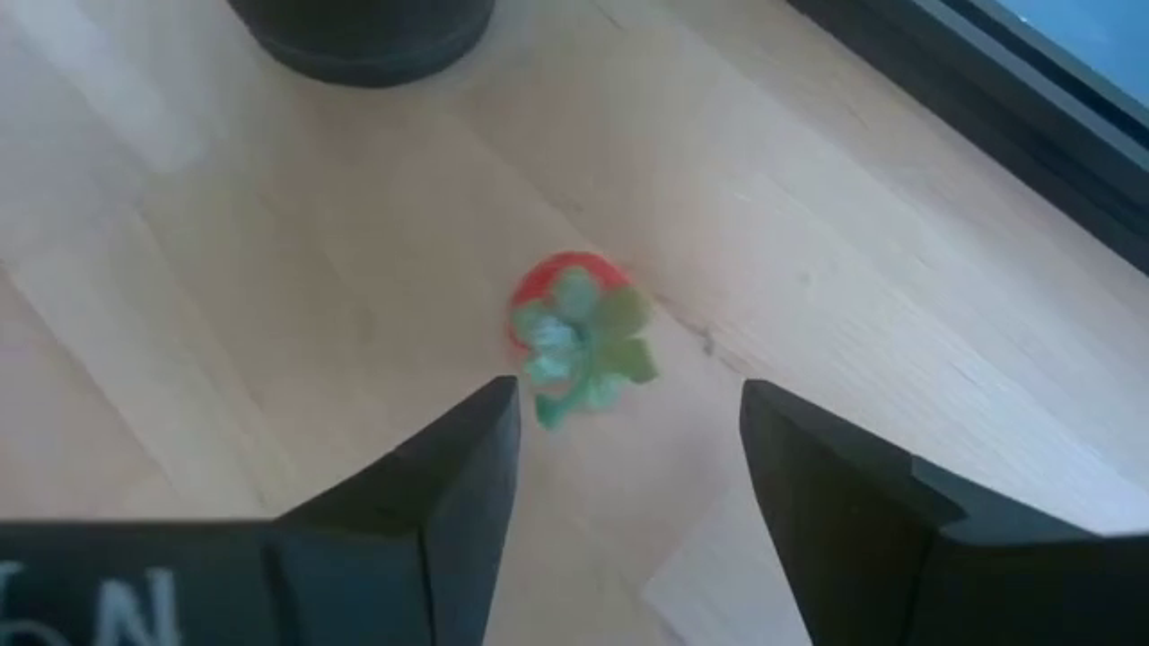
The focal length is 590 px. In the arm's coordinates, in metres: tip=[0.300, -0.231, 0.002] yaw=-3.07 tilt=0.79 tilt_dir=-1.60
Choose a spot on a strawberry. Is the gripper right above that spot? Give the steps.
Strawberry: at (575, 332)
Where the gripper would land: (618, 434)
Gap right in the image ≈ -0.010 m
Gap up in the image ≈ 0.020 m
Image right, in the arm's axes = (cos(yaw), sin(yaw)) = (cos(-3.07), sin(-3.07)) = (-0.997, -0.072)
Image up, in the arm's axes = (-sin(yaw), cos(yaw)) = (0.072, -0.997)
Move = gap right × image right + gap up × image up = -0.010 × (-0.997, -0.072) + 0.020 × (0.072, -0.997) = (0.011, -0.019) m
New position = tip + move = (0.300, -0.231) + (0.011, -0.019) = (0.311, -0.250) m
Length of the move = √(0.011² + (-0.019)²) = 0.022 m
Lined up (within 0.02 m)? 0.022 ≥ 0.02, so no
